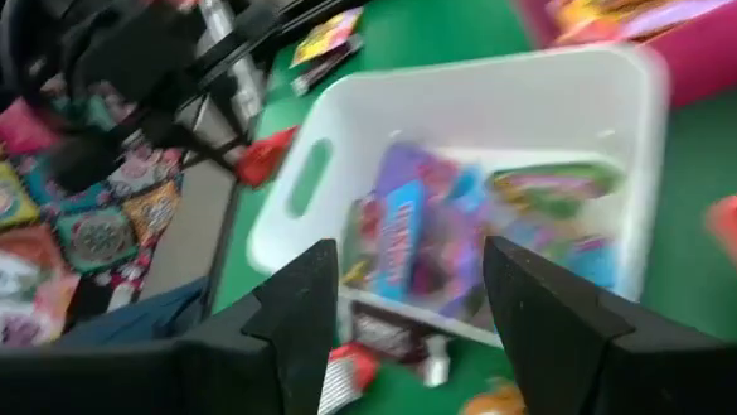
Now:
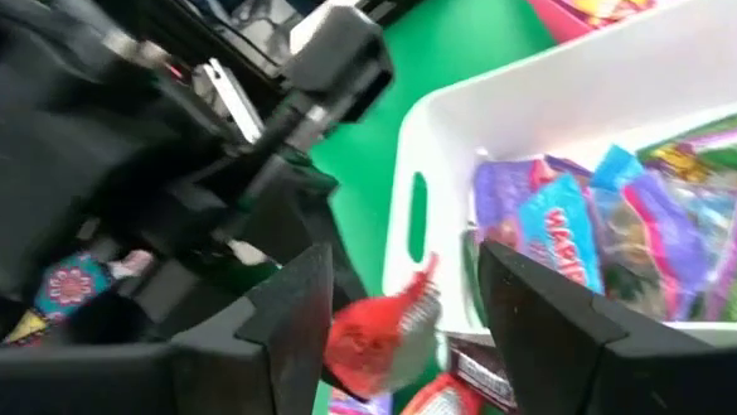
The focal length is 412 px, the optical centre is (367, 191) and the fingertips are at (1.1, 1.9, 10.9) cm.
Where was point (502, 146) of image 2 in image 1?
[412, 135]
